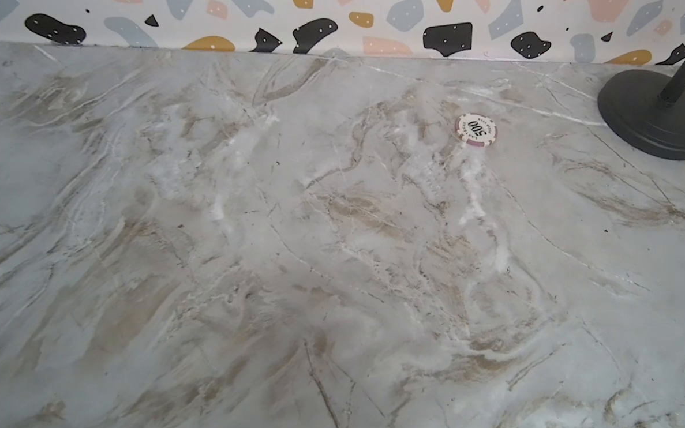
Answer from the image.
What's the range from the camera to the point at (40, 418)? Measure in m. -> 0.229 metres
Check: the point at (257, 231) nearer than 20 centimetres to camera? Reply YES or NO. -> NO
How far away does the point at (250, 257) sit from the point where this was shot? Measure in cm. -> 28.6 centimetres
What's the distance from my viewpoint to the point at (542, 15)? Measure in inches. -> 16.8 inches
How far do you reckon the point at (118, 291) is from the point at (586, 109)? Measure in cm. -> 44.2 centimetres
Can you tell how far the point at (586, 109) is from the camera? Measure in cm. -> 38.3 centimetres
